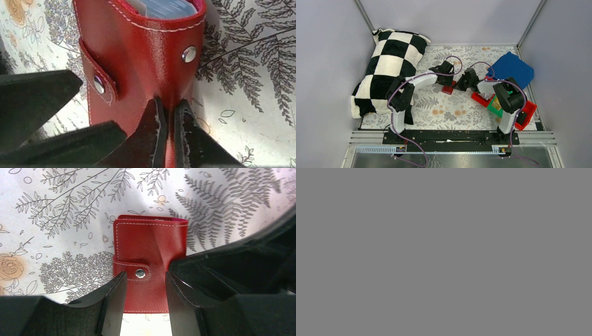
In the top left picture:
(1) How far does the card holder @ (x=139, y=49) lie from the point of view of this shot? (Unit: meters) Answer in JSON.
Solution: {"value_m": 0.126}
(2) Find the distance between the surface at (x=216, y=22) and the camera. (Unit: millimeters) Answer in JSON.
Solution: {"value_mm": 131}
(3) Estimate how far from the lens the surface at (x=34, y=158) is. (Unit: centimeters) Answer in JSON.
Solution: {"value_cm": 11.8}
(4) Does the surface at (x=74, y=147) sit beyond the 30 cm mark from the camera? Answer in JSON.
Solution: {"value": false}
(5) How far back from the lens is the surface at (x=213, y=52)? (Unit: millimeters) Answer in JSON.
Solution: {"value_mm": 140}
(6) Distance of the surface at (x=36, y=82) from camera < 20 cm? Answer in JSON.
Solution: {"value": true}
